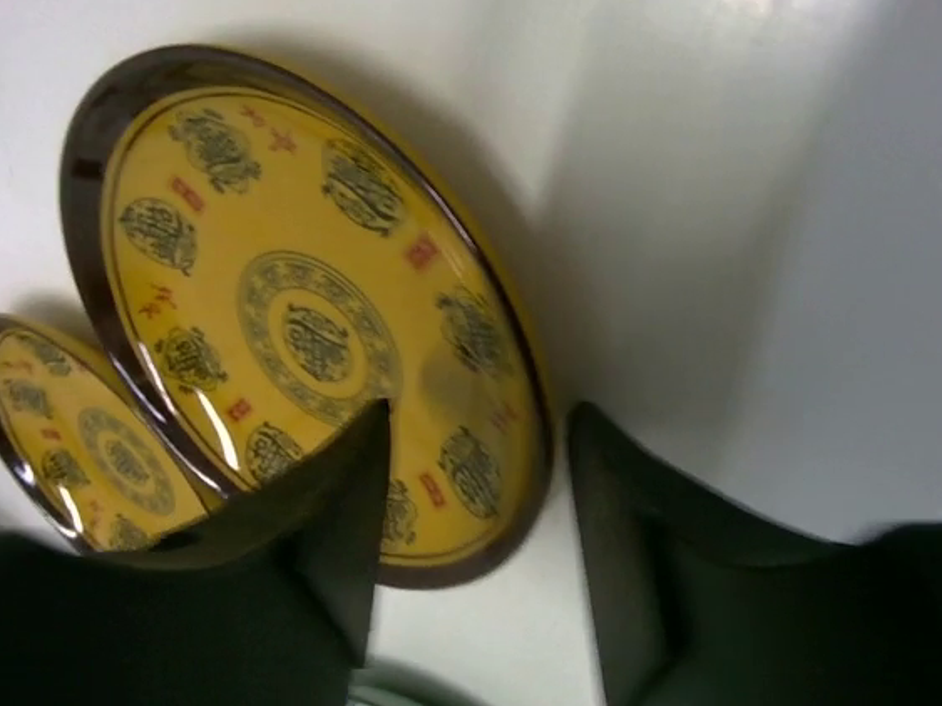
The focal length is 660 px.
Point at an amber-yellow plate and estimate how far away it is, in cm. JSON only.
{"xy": [278, 273], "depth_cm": 16.8}
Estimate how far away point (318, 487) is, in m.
0.09
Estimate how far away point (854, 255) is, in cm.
10.5
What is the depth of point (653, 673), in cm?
7.8
